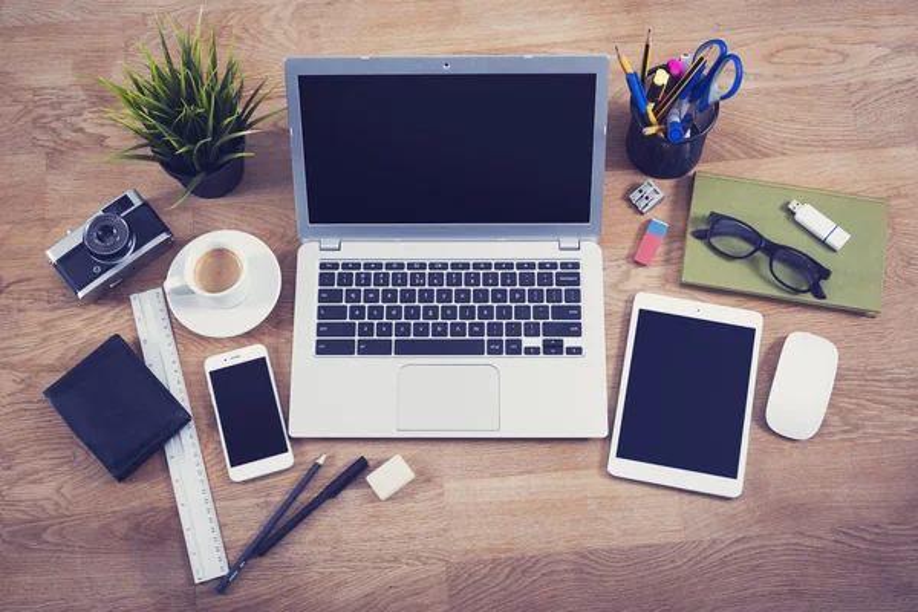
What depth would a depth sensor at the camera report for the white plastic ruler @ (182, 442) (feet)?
4.0
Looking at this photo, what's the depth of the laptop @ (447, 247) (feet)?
4.2
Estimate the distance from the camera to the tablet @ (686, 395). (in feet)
4.0
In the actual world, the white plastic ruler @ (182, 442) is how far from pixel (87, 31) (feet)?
1.6
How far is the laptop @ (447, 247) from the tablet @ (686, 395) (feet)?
1.0
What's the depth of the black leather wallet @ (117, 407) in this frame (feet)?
4.0
